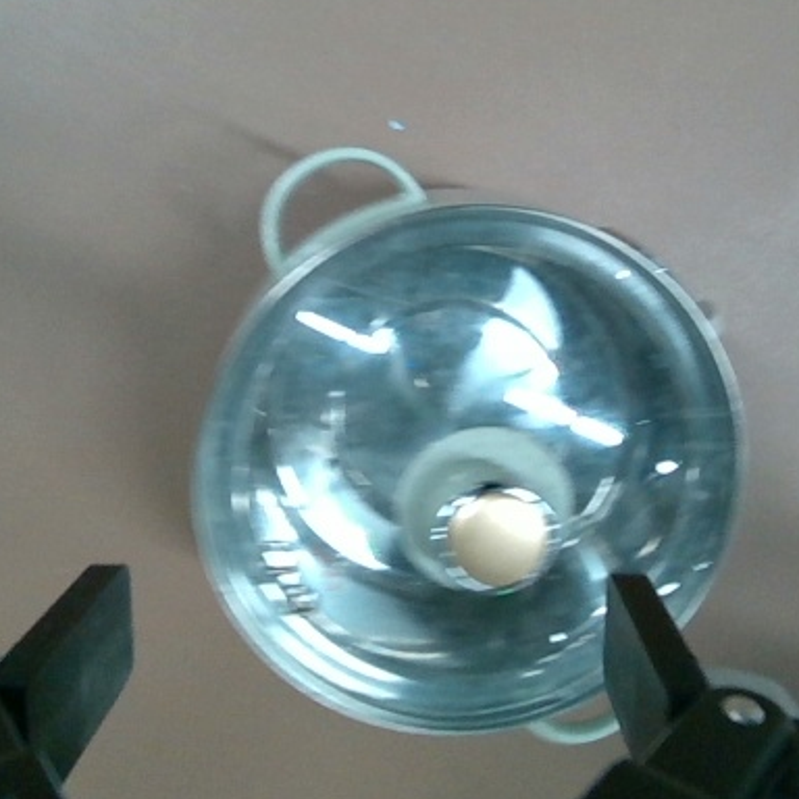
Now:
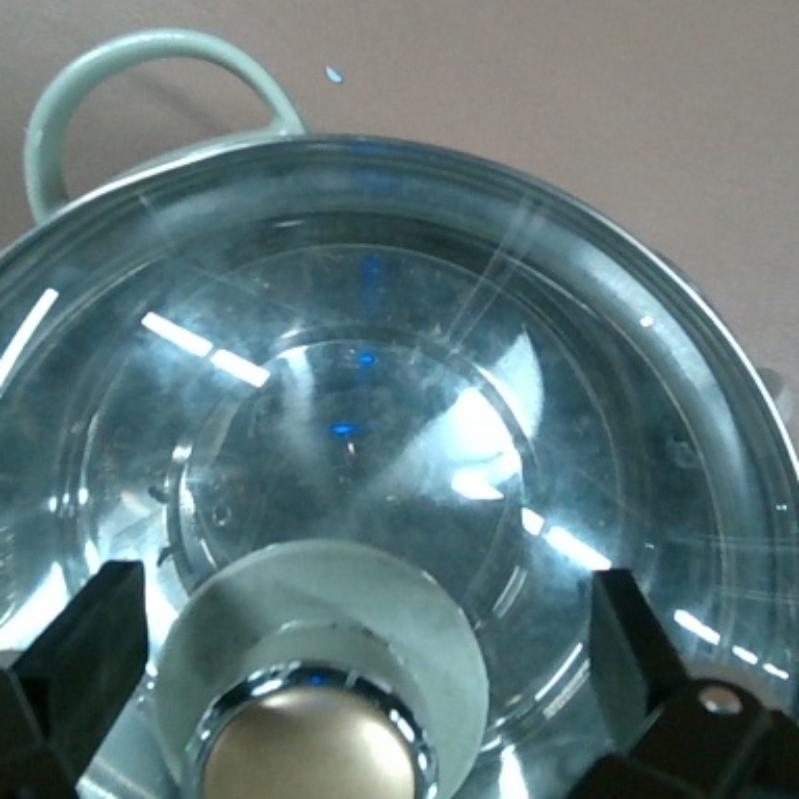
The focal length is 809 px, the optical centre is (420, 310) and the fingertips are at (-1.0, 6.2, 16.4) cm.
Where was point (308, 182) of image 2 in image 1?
[430, 230]
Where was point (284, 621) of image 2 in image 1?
[460, 471]
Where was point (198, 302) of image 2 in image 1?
[346, 300]
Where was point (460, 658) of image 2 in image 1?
[553, 478]
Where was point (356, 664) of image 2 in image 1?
[507, 483]
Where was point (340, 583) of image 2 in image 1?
[485, 448]
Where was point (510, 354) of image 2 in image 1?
[533, 302]
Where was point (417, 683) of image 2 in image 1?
[537, 490]
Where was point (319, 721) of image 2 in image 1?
[497, 511]
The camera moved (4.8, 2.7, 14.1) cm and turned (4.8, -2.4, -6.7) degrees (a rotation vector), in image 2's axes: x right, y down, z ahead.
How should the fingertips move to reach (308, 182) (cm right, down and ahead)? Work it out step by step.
Match in image 1: (430, 230)
Lens distortion: small
Corrected for the turn = (430, 230) rotated by (-4.8, 2.4, 6.7) degrees = (469, 301)
Parallax in x = 469 - 308 = 161 px
Pixels from centre = 469 - 420 = 49 px
Depth = (focal length * move right - pixels from centre * move ahead) / parallax = (809 * 4.8 - 49 * 14.1) / 161 = (3883.2 - 690.9) / 161 = 3192.3 / 161 = 19.8 cm
Right of the camera = (x - centre x) * depth / focal length = (308 - 420) * 19.8 / 809 = -2.7 cm
Down from the camera = (y - centre y) * depth / focal length = (182 - 310) * 19.8 / 809 = -3.1 cm
Offset = (right, down, depth) - fingertips = (-2.7, -3.1, 19.8) - (-1.0, 6.2, 16.4) = (-1.7, -9.3, 3.4) cm
Would the fingertips close on that exact spot? no
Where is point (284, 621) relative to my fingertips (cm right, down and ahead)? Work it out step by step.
Match in image 1: (460, 471)
Lens distortion: small
Corrected for the turn = (460, 471) rotated by (-4.8, 2.4, 6.7) degrees = (472, 549)
Parallax in x = 472 - 284 = 188 px
Pixels from centre = 472 - 420 = 52 px
Depth = (focal length * move right - pixels from centre * move ahead) / parallax = (809 * 4.8 - 52 * 14.1) / 188 = (3883.2 - 733.2) / 188 = 3150 / 188 = 16.8 cm
Right of the camera = (x - centre x) * depth / focal length = (284 - 420) * 16.8 / 809 = -2.8 cm
Down from the camera = (y - centre y) * depth / focal length = (621 - 310) * 16.8 / 809 = 6.5 cm
Offset = (right, down, depth) - fingertips = (-2.8, 6.5, 16.8) - (-1.0, 6.2, 16.4) = (-1.8, 0.3, 0.4) cm
Would the fingertips close on that exact spot? yes
